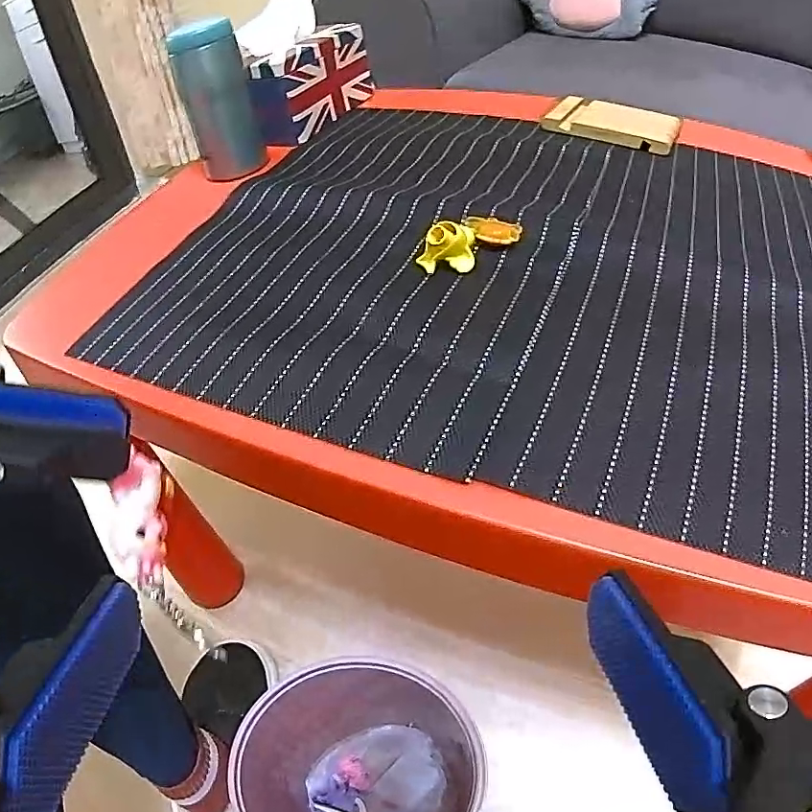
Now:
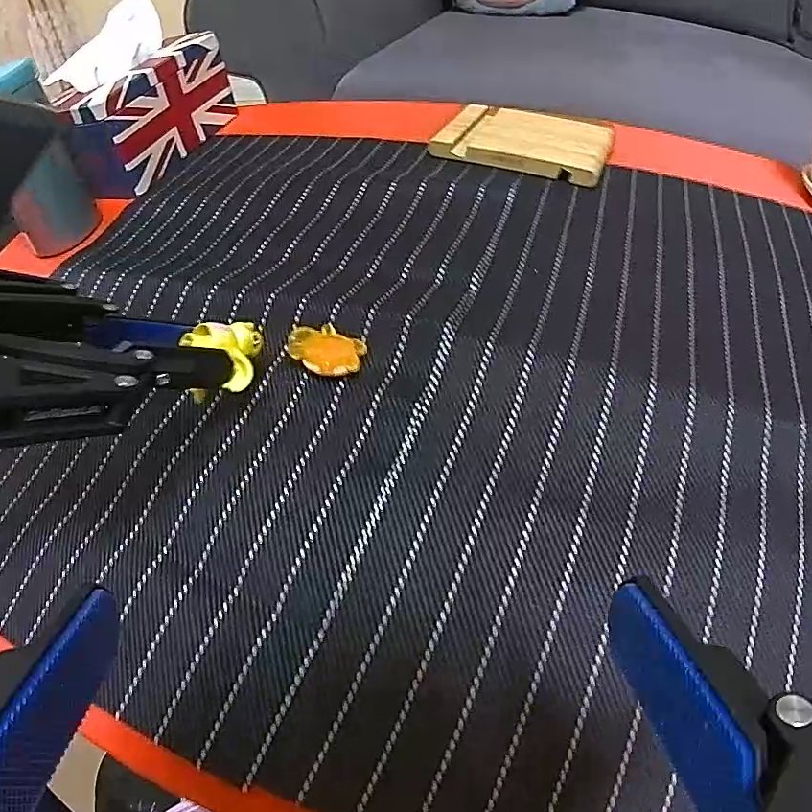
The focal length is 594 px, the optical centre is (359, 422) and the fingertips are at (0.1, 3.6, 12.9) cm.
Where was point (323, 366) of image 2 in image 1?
[492, 237]
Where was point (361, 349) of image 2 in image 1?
[518, 229]
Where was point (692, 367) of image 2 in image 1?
[745, 263]
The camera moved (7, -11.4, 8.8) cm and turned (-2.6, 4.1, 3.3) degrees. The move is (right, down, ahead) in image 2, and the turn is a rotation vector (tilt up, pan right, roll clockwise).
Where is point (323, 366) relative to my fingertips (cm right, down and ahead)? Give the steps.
In image 1: (492, 237)
Lens distortion: too large to triangulate
Depth by eye ≈ 27.7 cm
Right of the camera = (x − centre x) × depth / focal length = (323 − 359) × 27.7 / 594 = -1.7 cm
Down from the camera = (y − centre y) × depth / focal length = (366 − 422) × 27.7 / 594 = -2.6 cm
From the fingertips = (right, down, depth) − fingertips = (-1.7, -2.6, 27.7) − (0.1, 3.6, 12.9) = (-1.8, -6.2, 14.8) cm
Between the fingers? no
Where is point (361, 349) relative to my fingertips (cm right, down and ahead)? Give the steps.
In image 1: (518, 229)
Lens distortion: too large to triangulate
Depth by eye ≈ 28.4 cm
Right of the camera = (x − centre x) × depth / focal length = (361 − 359) × 28.4 / 594 = 0.1 cm
Down from the camera = (y − centre y) × depth / focal length = (349 − 422) × 28.4 / 594 = -3.5 cm
From the fingertips = (right, down, depth) − fingertips = (0.1, -3.5, 28.4) − (0.1, 3.6, 12.9) = (0.0, -7.1, 15.5) cm
Between the fingers? no
